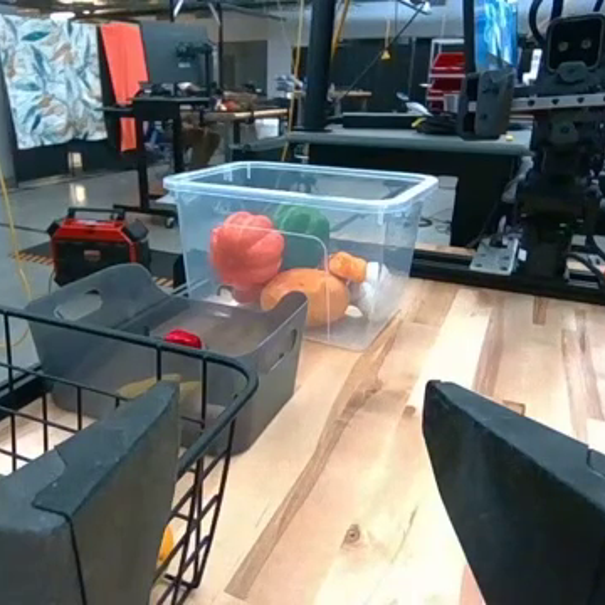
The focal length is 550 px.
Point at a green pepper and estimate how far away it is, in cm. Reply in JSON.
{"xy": [301, 220], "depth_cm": 49.8}
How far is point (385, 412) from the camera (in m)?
0.43
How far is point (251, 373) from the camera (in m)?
0.26
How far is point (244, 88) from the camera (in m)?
5.08
